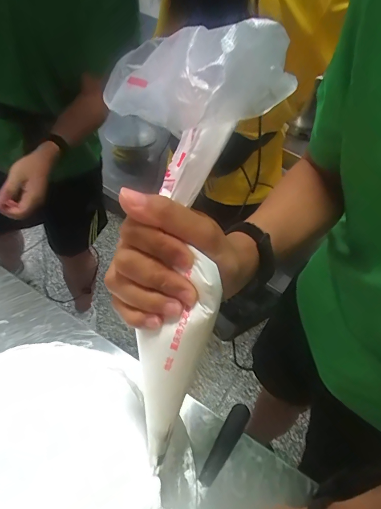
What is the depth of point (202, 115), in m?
0.195
